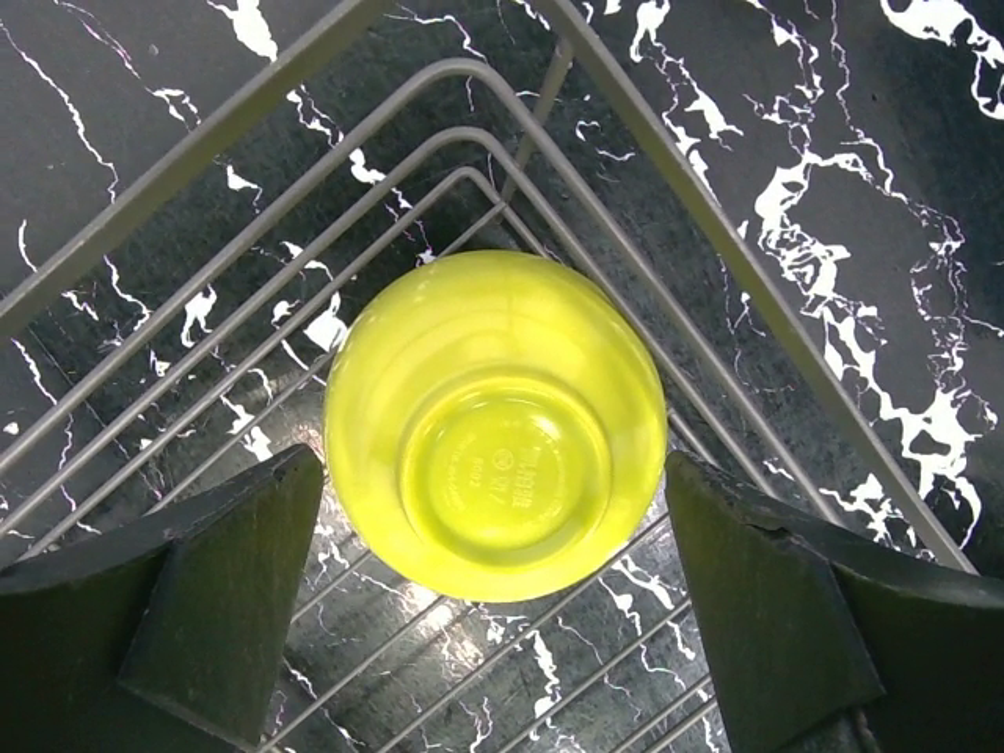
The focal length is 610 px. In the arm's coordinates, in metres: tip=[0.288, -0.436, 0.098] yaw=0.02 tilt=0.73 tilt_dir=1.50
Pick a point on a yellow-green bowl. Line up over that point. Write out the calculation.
Yellow-green bowl: pixel (496, 407)
Going straight down, the gripper lands at: (496, 461)
Gap right in the picture ≈ 0.000 m
Gap up in the picture ≈ 0.014 m
Picture right, in the arm's axes = (cos(yaw), sin(yaw)) = (cos(0.02), sin(0.02)) = (1.000, 0.020)
Picture up, in the arm's axes = (-sin(yaw), cos(yaw)) = (-0.020, 1.000)
Move = gap right × picture right + gap up × picture up = 0.000 × (1.000, 0.020) + 0.014 × (-0.020, 1.000) = (0.000, 0.014) m
New position = tip + move = (0.288, -0.436) + (0.000, 0.014) = (0.288, -0.422) m
Length of the move = √(0.000² + 0.014²) = 0.014 m
Lined up before the move (within 0.02 m)? 0.014 < 0.02, so yes
